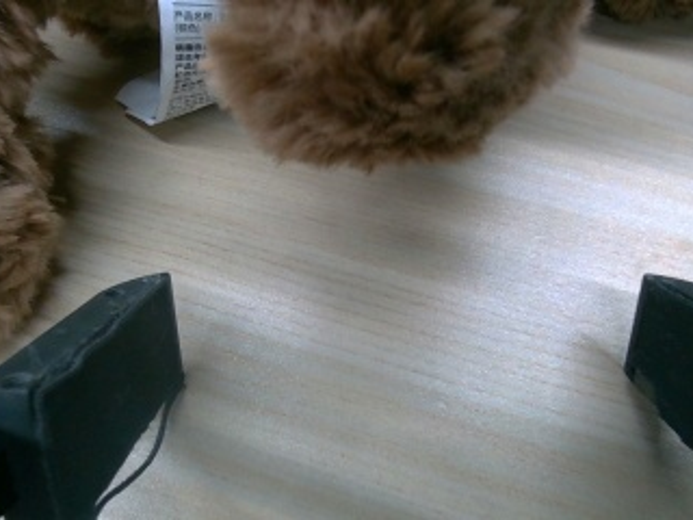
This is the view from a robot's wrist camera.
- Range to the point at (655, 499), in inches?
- 3.3 inches
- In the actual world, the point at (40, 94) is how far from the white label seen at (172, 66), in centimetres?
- 5.8 centimetres
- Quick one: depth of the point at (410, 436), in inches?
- 3.6 inches
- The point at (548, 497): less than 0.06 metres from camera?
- nope
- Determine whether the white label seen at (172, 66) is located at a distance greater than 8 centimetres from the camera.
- yep
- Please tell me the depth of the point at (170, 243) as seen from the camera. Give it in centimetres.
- 11.3 centimetres
